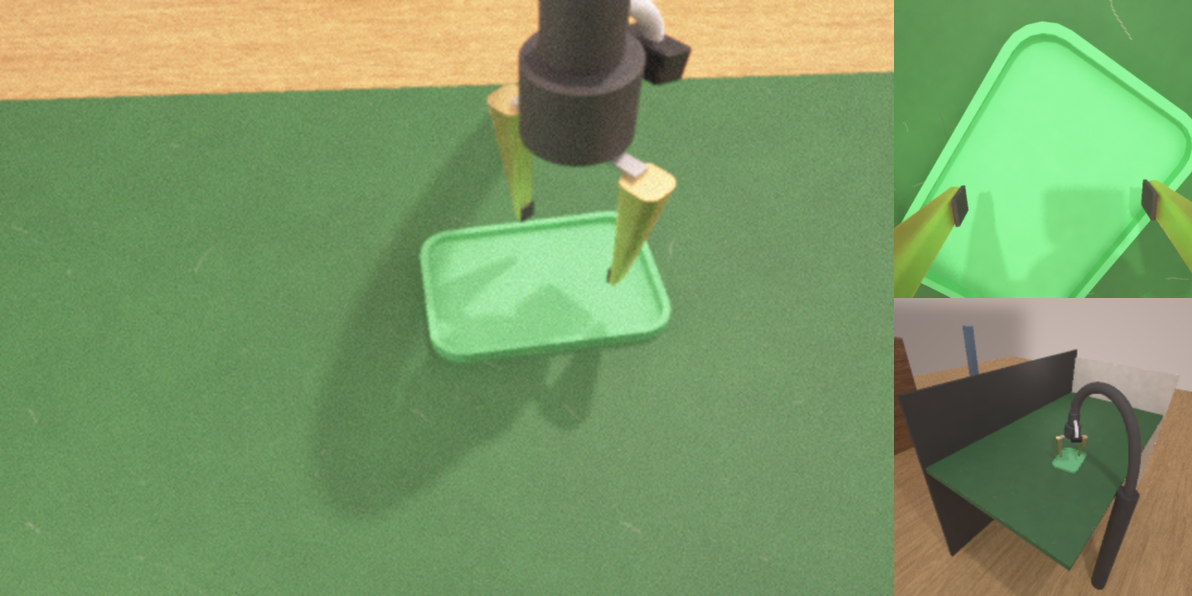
depth reading for point x=1129, y=76 ... 5.9 inches
point x=1084, y=33 / point x=1071, y=167 distance ... 3.1 inches
sensor-to-point x=1084, y=33 distance ... 6.1 inches
point x=1027, y=199 range from camera ... 7.1 inches
